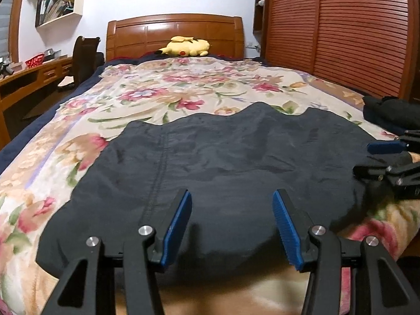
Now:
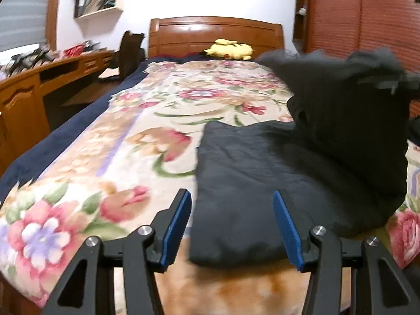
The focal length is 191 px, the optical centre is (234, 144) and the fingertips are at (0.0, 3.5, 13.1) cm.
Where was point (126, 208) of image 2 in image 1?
[34, 219]
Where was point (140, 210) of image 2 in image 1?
[41, 221]
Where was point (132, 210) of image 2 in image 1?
[37, 220]
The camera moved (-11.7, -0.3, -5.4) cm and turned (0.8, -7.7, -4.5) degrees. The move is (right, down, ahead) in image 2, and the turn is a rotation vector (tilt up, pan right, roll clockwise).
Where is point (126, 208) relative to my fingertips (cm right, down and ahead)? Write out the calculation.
In image 1: (34, 219)
Lens distortion: too large to triangulate
Depth ~ 22.5 cm
Right of the camera ~ -15.1 cm
Down from the camera ~ 8.9 cm
Offset = (right, down, depth) - fingertips = (-15.1, 8.9, 22.5) - (0.0, 3.5, 13.1) = (-15.1, 5.4, 9.4) cm
Between the fingers? no
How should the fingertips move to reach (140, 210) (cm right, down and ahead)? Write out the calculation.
In image 1: (41, 221)
Lens distortion: too large to triangulate
Depth ~ 22.4 cm
Right of the camera ~ -12.7 cm
Down from the camera ~ 8.9 cm
Offset = (right, down, depth) - fingertips = (-12.7, 8.9, 22.4) - (0.0, 3.5, 13.1) = (-12.7, 5.4, 9.3) cm
Between the fingers? no
